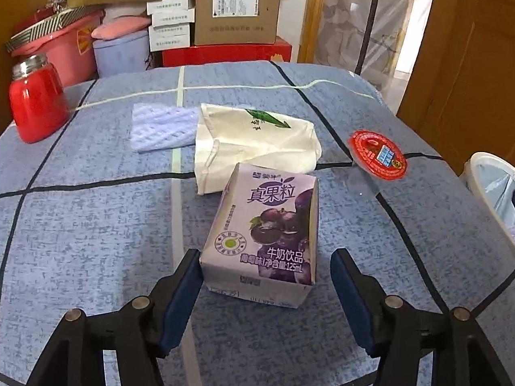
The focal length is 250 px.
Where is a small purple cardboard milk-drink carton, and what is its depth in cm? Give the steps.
Position in the image: (259, 252)
Edges: (212, 226), (316, 244)
Span in the image = sqrt((316 - 212)^2 + (244 - 226)^2) = 106 px
Actual span ≈ 5.0 cm
Depth = focal length * actual span / span in the image = 250 * 5.0 / 106 = 11.8 cm
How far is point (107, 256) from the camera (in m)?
0.128
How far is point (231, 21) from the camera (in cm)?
58.2
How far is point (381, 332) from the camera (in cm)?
6.3
